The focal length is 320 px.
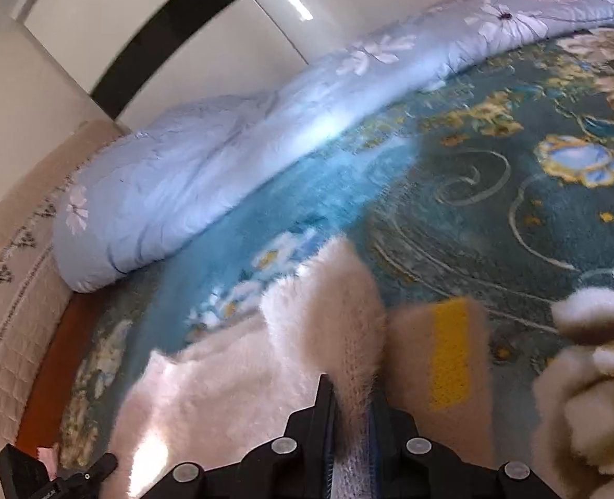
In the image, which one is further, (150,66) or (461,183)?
(150,66)

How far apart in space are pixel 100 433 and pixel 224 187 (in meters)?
0.52

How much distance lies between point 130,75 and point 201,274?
63.69 inches

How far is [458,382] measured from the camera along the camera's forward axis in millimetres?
107

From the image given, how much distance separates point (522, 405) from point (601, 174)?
0.604 ft

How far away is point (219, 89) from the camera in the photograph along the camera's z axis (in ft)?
5.00

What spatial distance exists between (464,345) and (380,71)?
19.76 inches

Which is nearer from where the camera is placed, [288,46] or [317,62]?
[317,62]

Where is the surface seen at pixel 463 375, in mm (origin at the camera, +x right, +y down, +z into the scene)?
(61, 48, 108)

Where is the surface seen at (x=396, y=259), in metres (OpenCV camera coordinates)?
(0.070, 0.007, 0.242)

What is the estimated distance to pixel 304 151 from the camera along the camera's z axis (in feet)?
1.72

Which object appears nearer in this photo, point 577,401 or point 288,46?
point 577,401

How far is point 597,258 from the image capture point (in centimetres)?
13.1

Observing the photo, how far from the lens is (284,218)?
42.7 centimetres

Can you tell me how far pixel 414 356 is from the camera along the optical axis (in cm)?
12.3

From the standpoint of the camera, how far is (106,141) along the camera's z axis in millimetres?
1367

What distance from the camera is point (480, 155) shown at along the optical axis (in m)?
0.26

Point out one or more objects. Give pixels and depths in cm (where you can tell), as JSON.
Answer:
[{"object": "fluffy cream sweater", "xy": [216, 401]}, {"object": "wide bed", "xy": [575, 182], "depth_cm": 17.2}, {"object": "rolled pale blue quilt", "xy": [247, 151], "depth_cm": 61.0}, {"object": "white wardrobe", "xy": [158, 26]}]
